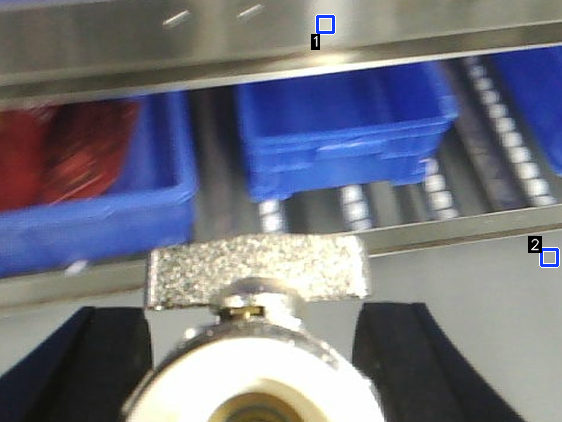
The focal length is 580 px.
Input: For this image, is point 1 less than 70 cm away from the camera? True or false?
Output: True
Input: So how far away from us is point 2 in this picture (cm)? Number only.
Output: 125.2
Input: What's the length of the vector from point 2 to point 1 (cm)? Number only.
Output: 96.5
